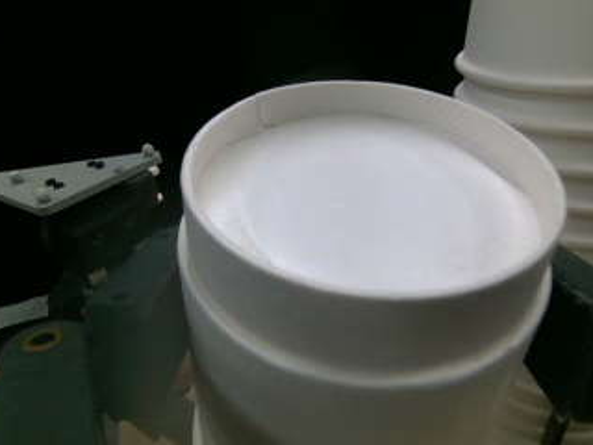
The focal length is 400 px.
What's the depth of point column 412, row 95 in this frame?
9.1 centimetres.
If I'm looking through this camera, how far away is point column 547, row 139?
13.1 centimetres.
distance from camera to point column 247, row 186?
7.7 centimetres.
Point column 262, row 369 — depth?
6.1 centimetres.
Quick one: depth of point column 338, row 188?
7.7 centimetres.
